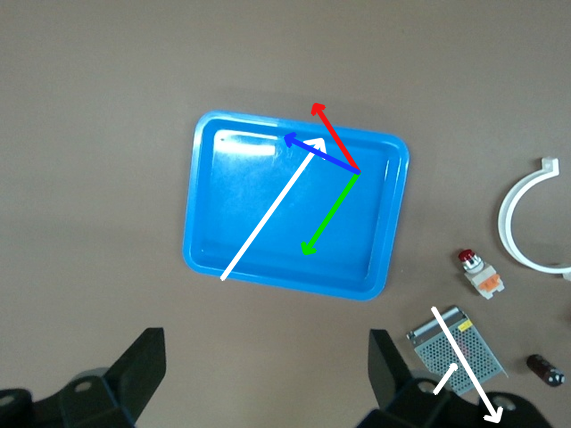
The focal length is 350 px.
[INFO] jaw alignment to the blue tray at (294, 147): right: 0.8 inches, then up: 5.5 inches
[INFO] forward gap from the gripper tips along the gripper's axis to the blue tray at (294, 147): 16.1 inches
